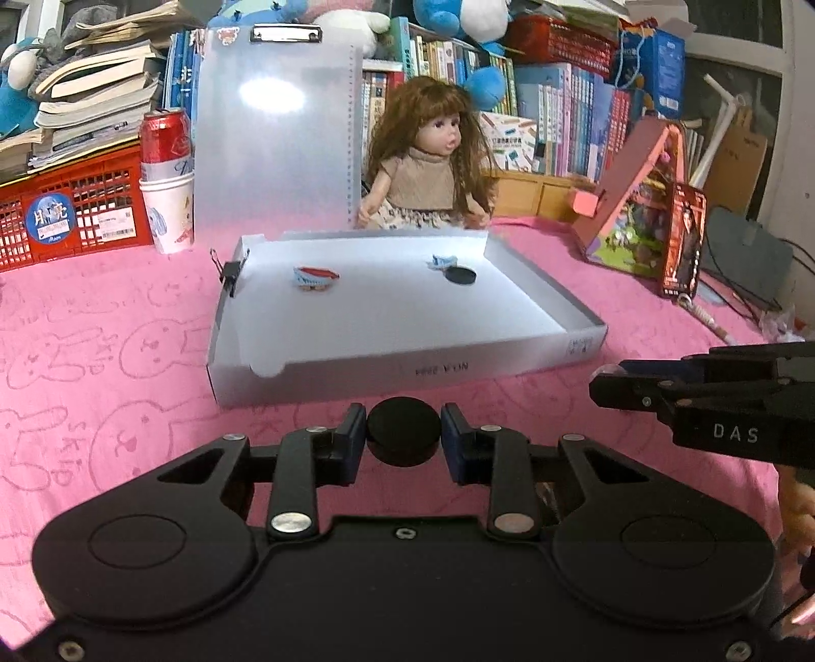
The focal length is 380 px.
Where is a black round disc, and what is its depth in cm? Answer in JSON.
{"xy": [457, 274], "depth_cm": 40.7}
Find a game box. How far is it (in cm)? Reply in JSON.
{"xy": [326, 315], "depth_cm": 32.0}
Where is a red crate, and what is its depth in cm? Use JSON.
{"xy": [100, 185], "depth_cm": 37.6}
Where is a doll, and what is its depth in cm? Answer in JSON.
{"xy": [428, 150], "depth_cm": 46.4}
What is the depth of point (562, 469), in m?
0.084
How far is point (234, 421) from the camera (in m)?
0.212
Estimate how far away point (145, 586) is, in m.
0.036
